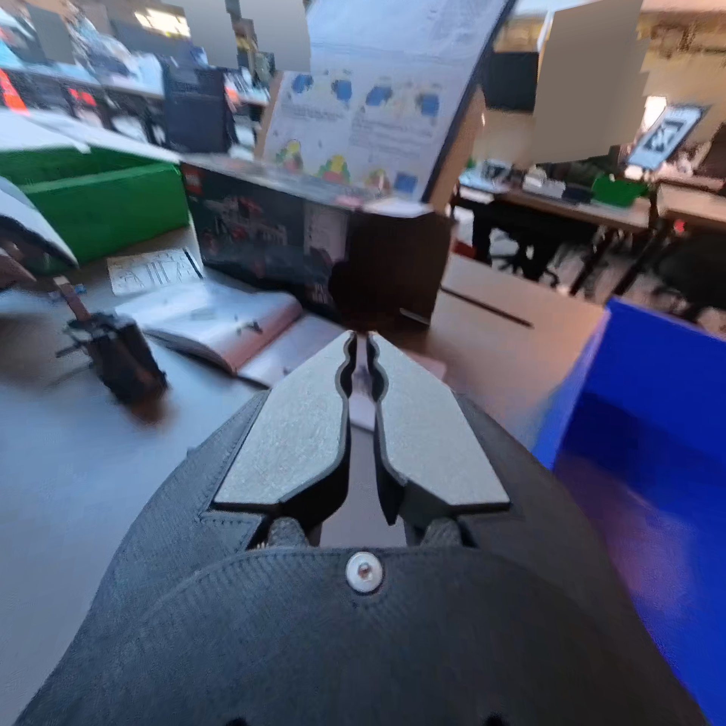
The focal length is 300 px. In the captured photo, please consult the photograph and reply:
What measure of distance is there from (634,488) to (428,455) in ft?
0.974

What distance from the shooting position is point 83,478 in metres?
0.215

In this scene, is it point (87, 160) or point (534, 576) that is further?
point (87, 160)

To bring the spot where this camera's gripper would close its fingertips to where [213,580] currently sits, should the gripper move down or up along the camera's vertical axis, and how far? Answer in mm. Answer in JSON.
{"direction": "down", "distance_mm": 49}

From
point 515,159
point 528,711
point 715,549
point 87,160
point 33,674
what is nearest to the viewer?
point 528,711

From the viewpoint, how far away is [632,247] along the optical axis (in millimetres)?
3163

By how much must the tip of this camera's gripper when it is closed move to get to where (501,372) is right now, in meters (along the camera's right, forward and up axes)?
(0.163, 0.206, -0.025)

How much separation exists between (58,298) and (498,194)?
1.600m

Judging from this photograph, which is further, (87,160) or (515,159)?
(515,159)

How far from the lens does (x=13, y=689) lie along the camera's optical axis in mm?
142

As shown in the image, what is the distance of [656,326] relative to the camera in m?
0.286

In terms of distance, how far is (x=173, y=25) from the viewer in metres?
4.091

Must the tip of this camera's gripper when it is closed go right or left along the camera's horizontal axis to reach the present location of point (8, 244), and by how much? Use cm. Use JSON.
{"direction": "left", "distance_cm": 34.0}

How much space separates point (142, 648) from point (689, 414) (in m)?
0.432

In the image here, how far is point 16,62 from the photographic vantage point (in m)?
3.654

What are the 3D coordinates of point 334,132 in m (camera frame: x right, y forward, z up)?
(-0.042, 0.444, 0.336)

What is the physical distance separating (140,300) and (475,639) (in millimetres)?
464

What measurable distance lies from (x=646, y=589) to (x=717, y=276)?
206.6 centimetres

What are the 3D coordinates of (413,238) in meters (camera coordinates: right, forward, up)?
(0.055, 0.327, 0.134)

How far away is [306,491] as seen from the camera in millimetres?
66

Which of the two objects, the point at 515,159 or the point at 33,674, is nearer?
the point at 33,674

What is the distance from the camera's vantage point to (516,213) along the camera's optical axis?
150.3 centimetres

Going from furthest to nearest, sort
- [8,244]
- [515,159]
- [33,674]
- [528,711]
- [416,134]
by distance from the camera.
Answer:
1. [515,159]
2. [416,134]
3. [8,244]
4. [33,674]
5. [528,711]

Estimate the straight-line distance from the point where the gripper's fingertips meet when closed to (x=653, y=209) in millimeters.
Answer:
2064

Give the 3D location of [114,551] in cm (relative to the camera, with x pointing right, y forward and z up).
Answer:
(-15.1, 18.6, -11.5)

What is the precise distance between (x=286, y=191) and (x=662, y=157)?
2428 mm

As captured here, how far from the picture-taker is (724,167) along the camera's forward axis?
323.5cm
